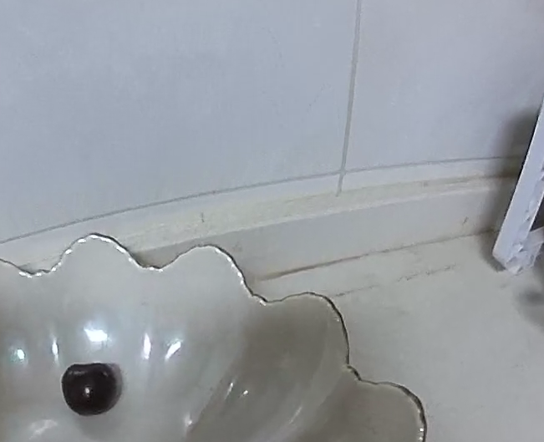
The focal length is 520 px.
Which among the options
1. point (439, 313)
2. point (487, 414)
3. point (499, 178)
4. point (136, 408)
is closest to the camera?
point (136, 408)

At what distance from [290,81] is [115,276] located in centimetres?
14.6

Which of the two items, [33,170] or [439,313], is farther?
[439,313]

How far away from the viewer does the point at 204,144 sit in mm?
290

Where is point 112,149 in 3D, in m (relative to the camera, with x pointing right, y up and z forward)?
(-0.084, 0.041, 0.269)

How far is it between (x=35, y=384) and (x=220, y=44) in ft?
0.663

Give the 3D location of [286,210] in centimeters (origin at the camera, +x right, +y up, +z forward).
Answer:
(0.9, 0.7, 33.1)

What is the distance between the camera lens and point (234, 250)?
1.051ft

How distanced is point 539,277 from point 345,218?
0.560 feet

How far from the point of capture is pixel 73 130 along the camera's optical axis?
0.829ft

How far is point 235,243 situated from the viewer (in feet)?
1.045

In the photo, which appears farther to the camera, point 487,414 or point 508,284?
point 508,284

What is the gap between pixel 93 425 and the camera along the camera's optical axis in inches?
9.12

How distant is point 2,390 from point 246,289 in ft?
0.448

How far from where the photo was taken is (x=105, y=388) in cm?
23.3

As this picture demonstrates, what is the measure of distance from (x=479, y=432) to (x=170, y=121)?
239 millimetres

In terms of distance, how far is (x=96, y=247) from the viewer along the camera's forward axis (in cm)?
25.3

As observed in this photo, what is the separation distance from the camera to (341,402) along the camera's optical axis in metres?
0.203

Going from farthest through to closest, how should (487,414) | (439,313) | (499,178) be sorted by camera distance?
(499,178)
(439,313)
(487,414)

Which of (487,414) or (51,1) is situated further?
(487,414)

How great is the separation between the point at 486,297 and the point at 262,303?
0.193m

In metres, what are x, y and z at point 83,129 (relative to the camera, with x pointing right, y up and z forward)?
(-0.095, 0.051, 0.255)

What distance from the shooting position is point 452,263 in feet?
1.229
